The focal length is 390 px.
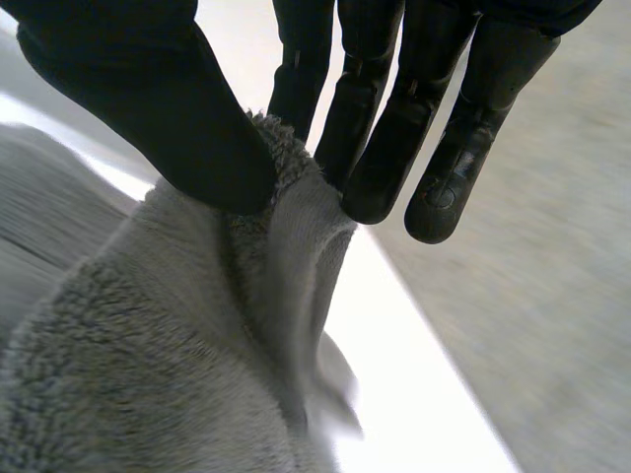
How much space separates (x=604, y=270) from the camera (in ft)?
1.719

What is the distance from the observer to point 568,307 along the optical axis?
0.536m

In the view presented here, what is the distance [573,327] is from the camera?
0.525m

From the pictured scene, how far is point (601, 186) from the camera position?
0.560 m

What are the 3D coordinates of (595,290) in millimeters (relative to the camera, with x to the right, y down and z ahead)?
(385, 78, 524)

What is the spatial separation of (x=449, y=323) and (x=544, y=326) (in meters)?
0.138

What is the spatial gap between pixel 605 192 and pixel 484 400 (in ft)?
1.143

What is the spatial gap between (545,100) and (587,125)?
8.7 centimetres

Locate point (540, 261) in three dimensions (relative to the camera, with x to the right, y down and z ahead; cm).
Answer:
(34.3, 4.2, 57.8)

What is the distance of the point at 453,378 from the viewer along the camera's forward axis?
0.575 meters

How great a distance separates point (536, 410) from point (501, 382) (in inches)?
2.11

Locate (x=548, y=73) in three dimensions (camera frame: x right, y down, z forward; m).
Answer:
(0.412, -0.279, 0.669)

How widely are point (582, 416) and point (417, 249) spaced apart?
0.339 m

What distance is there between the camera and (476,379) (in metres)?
0.579

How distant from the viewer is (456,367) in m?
0.603

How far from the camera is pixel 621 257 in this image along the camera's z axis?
1.696 feet

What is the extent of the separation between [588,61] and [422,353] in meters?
0.548

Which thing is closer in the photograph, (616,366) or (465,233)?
(616,366)

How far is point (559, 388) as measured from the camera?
0.513 metres
